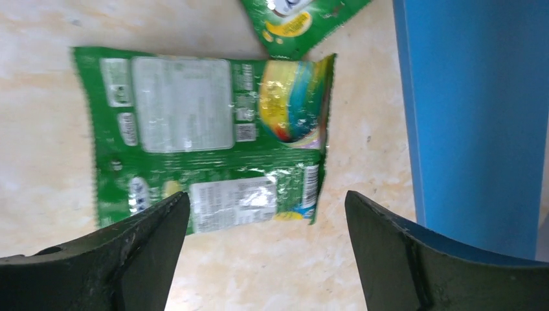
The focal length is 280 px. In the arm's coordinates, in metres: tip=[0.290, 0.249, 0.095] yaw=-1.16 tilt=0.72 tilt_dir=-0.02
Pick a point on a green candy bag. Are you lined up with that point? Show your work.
Green candy bag: pixel (210, 126)
Spot straight below the gripper: (244, 172)
Error right in the image ~ -0.022 m
Error up in the image ~ 0.032 m
Image right, in the arm's axes = (cos(yaw), sin(yaw)) = (cos(-1.16), sin(-1.16)) = (0.399, -0.917)
Image up, in the arm's axes = (-sin(yaw), cos(yaw)) = (0.917, 0.399)
Move = error right * image right + error up * image up = -0.022 * (0.399, -0.917) + 0.032 * (0.917, 0.399) = (0.021, 0.033) m
New position = tip + move = (0.290, 0.249) + (0.021, 0.033) = (0.311, 0.282) m
Length of the move = sqrt(0.021**2 + 0.033**2) = 0.039 m
Lined up (within 0.02 m)? 0.039 >= 0.02, so no
